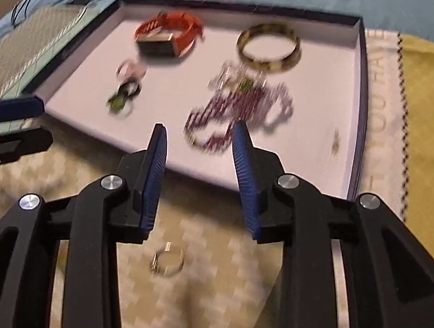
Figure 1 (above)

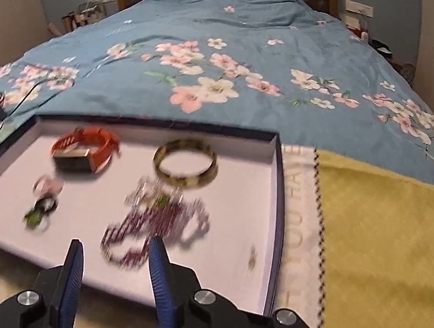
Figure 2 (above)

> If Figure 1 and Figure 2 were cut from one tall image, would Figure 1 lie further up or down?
Down
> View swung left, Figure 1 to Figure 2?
No
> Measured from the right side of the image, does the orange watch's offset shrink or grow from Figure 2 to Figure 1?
Shrink
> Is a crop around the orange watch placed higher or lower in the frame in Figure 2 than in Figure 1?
Lower
